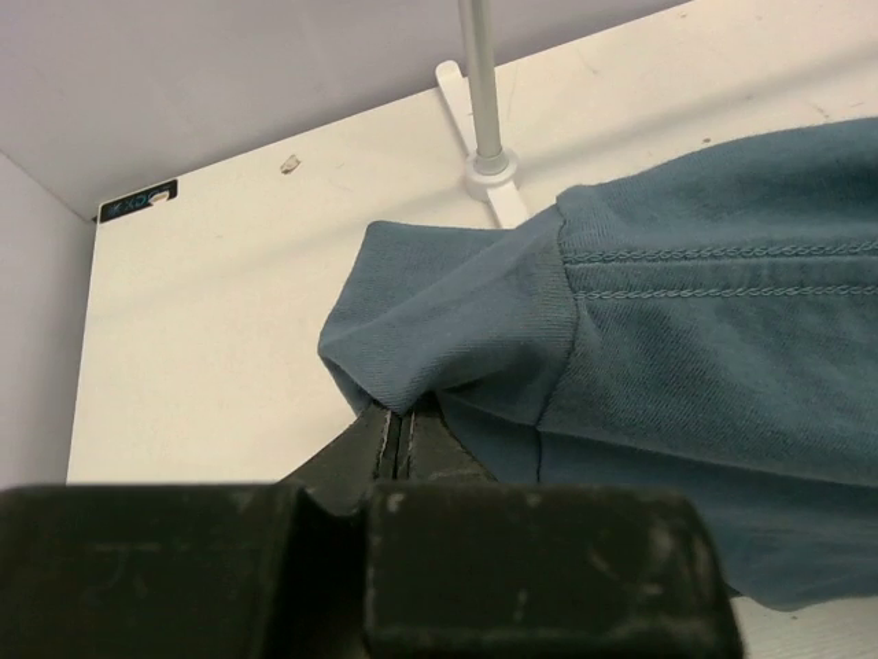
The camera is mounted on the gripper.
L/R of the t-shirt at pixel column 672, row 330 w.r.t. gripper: Right.
